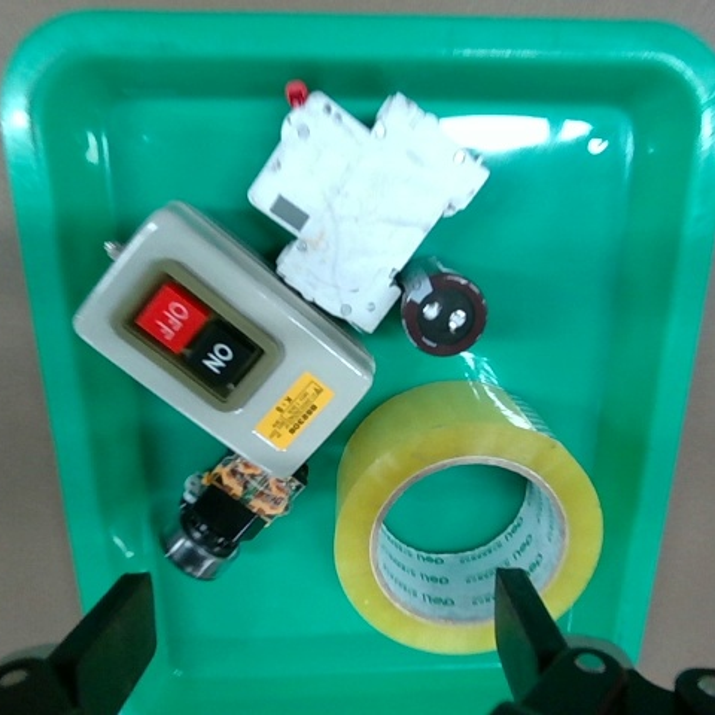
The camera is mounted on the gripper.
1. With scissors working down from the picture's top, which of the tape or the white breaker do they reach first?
the white breaker
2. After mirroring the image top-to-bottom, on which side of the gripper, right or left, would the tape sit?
right
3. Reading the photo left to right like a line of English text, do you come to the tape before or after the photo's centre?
after
